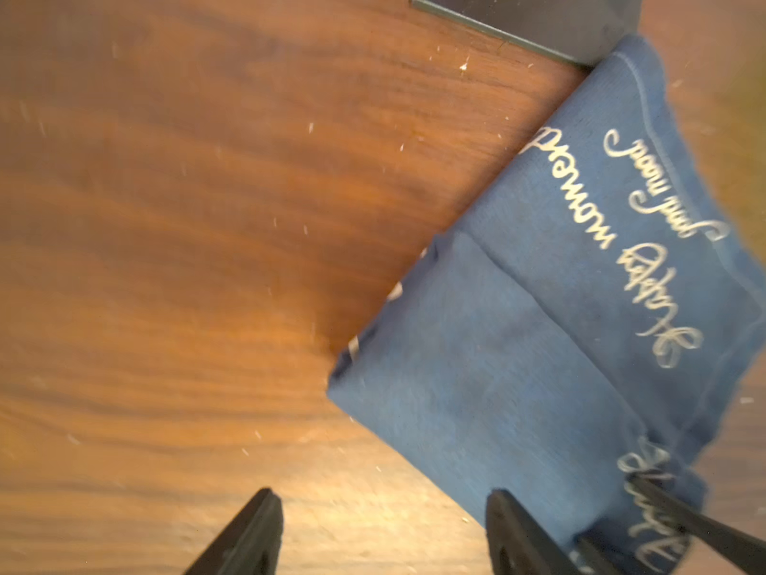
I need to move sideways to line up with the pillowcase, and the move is 88 mm to the right.
